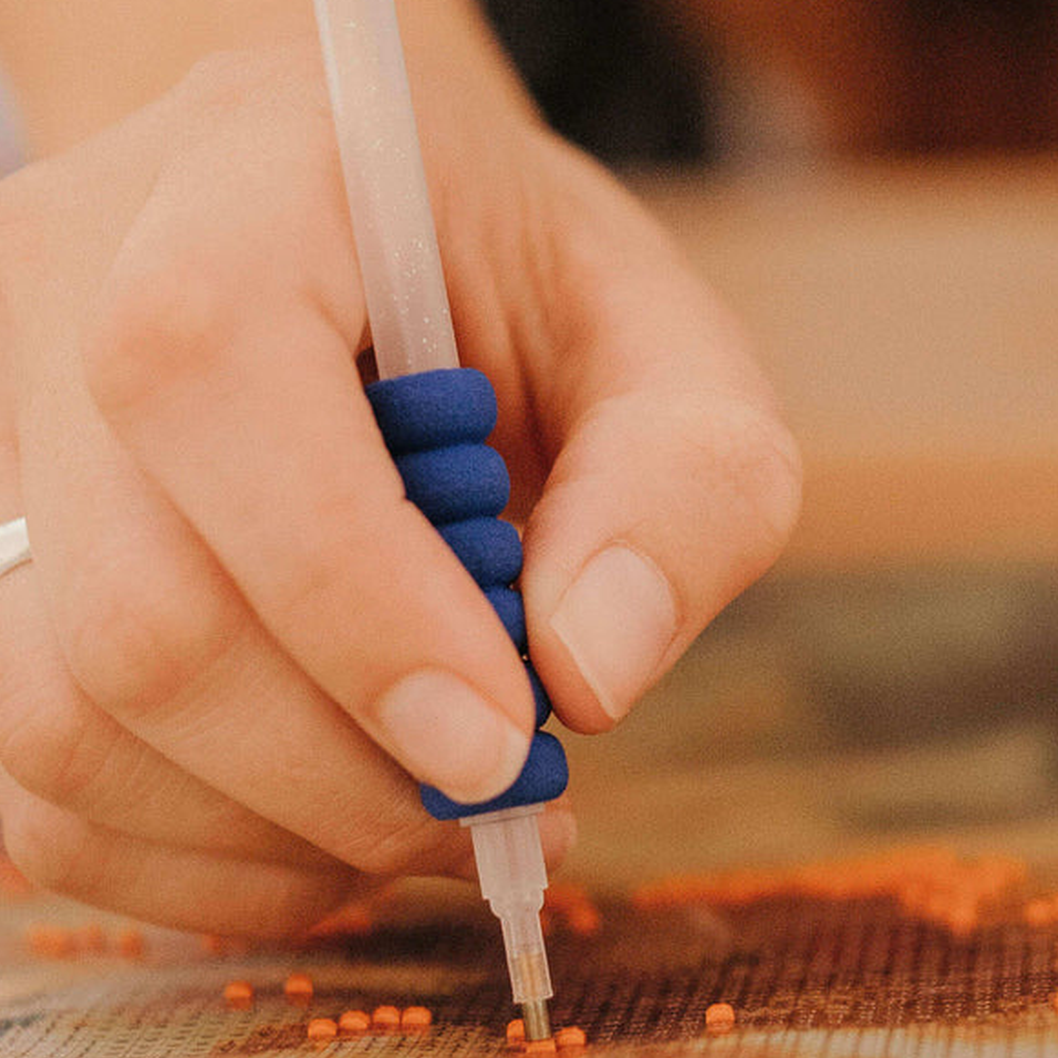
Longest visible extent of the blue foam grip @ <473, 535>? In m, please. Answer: My estimate is 0.037 m.
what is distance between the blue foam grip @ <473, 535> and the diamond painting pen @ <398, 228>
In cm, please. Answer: ~2.7 cm
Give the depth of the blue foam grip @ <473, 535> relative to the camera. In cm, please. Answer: About 23.4 cm from the camera.
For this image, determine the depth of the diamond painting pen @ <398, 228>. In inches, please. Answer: Maybe 9.3 in.
